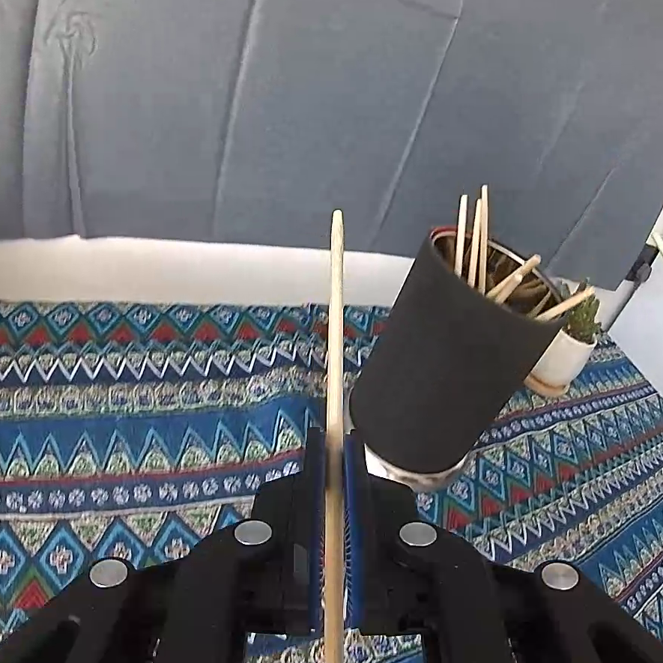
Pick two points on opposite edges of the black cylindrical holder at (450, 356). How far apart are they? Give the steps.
Actual span ≈ 9.8 cm
Edges: (386, 324), (503, 407)
Apparent span = √((503 - 386)² + (407 - 324)²) = 143 px
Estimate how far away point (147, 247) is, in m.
0.468
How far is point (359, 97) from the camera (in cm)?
42.6
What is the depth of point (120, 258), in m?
0.461
